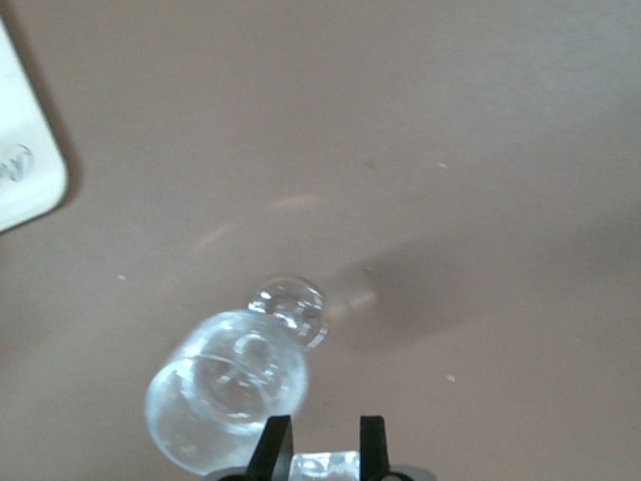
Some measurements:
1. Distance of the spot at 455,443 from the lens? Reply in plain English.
Close to 43.2 centimeters.
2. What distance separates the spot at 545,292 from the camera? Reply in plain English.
The spot at 545,292 sits about 40.7 centimeters away.
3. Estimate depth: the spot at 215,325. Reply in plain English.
The camera is 30.1 centimeters from the spot at 215,325.
